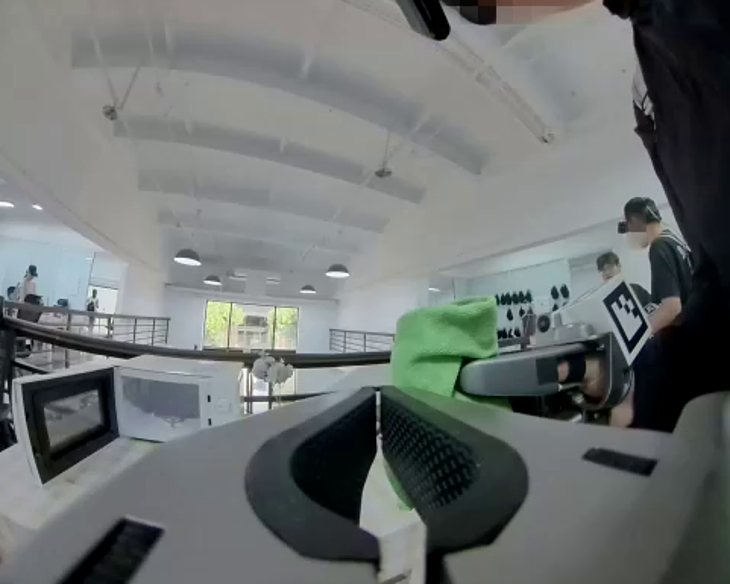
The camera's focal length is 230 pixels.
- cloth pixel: <443, 342>
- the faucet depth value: No faucet in this image.
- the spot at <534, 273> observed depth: 3.95 meters.
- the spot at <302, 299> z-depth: 6.56 meters.
